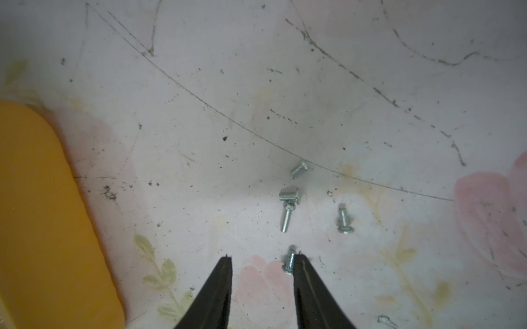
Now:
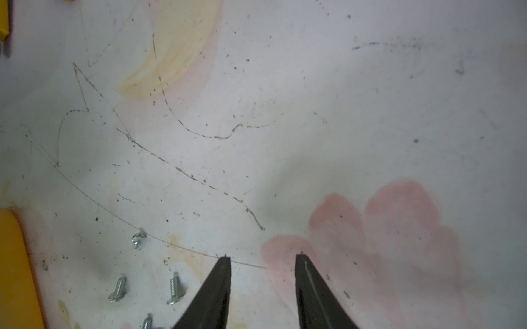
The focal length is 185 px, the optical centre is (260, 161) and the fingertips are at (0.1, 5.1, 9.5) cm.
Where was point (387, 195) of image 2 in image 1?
out of view
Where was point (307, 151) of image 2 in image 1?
out of view
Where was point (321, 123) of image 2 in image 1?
out of view
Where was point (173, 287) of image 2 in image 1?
[344, 217]
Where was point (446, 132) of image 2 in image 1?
out of view
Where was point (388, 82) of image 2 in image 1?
out of view
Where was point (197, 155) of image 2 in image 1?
[408, 78]
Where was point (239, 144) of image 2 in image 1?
[467, 75]
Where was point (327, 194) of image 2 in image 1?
out of view
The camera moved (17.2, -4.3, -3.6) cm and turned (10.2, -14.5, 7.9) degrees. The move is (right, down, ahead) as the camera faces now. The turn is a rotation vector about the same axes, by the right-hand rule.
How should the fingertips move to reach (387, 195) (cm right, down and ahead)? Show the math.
In image 1: out of view, so can't triangulate
Depth by eye ≈ 10.2 cm
Right of the camera = (x − centre x) × depth / focal length = (387 − 260) × 10.2 / 185 = 7.0 cm
Down from the camera = (y − centre y) × depth / focal length = (195 − 161) × 10.2 / 185 = 1.9 cm
Offset = (right, down, depth) − fingertips = (7.0, 1.9, 10.2) − (0.1, 5.1, 9.5) = (6.9, -3.2, 0.7) cm
If I closed now, would that point be between the fingertips? no
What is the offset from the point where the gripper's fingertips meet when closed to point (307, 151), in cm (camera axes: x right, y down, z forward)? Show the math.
In image 1: out of view, so can't triangulate
Depth by eye ≈ 11.5 cm
Right of the camera = (x − centre x) × depth / focal length = (307 − 260) × 11.5 / 185 = 2.9 cm
Down from the camera = (y − centre y) × depth / focal length = (151 − 161) × 11.5 / 185 = -0.6 cm
Offset = (right, down, depth) − fingertips = (2.9, -0.6, 11.5) − (0.1, 5.1, 9.5) = (2.8, -5.7, 2.0) cm
If I closed now, would that point be between the fingertips? no
